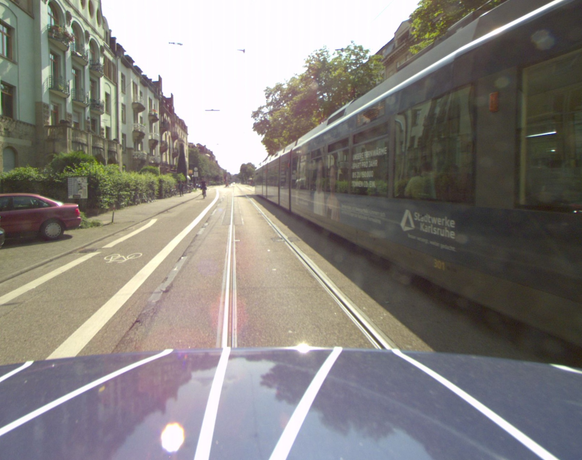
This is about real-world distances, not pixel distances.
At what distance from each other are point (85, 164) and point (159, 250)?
1125 centimetres

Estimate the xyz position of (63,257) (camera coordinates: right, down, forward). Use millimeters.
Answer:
(-5509, 715, 7180)

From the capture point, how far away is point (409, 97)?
4621 mm

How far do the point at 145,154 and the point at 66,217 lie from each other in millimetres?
32511

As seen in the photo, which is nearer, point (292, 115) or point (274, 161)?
point (274, 161)

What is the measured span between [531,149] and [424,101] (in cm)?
159

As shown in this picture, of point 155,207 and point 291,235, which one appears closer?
point 291,235

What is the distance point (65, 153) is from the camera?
18209 millimetres

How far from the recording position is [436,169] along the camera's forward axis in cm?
856

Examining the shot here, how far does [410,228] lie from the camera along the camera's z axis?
188 inches

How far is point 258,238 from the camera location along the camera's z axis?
32.4 feet

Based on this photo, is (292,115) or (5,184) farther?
(292,115)

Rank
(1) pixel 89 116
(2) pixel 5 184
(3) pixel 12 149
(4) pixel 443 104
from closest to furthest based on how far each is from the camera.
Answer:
(4) pixel 443 104, (2) pixel 5 184, (3) pixel 12 149, (1) pixel 89 116

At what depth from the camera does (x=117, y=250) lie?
816cm

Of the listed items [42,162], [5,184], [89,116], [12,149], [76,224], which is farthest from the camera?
[89,116]

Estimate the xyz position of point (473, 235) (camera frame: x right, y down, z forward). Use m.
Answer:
(1.69, 0.02, 3.63)

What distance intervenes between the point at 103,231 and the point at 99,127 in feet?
68.0

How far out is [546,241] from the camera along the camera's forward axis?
3014 mm

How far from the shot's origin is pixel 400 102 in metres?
4.87

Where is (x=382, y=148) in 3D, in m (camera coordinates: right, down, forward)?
(1.37, -1.29, 5.42)

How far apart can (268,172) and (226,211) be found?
5856mm

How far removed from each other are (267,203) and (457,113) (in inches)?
743

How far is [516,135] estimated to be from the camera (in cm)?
313
